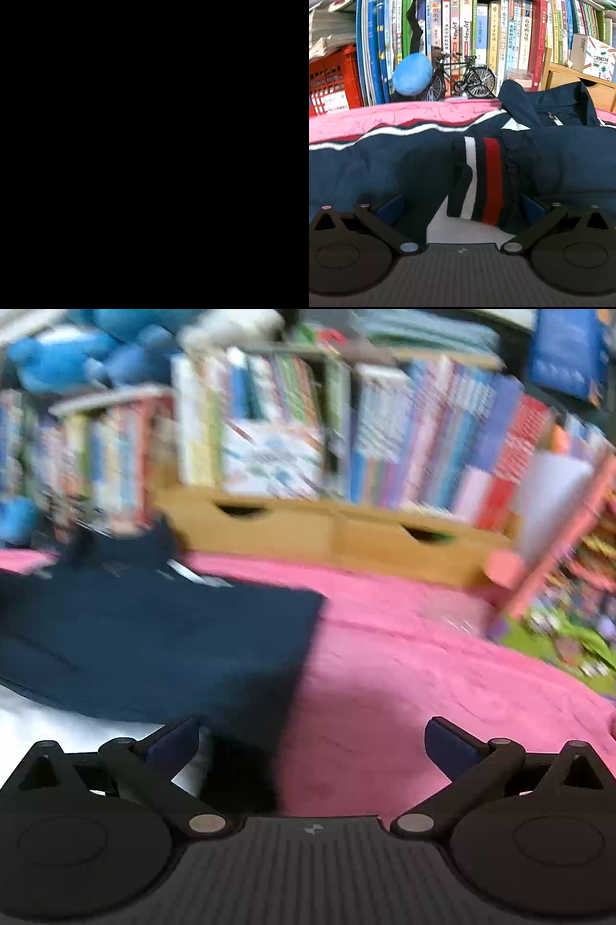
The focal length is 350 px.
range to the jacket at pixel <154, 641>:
0.243m
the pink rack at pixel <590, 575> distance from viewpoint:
0.251m
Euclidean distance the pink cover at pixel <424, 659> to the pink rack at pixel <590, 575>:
0.184m
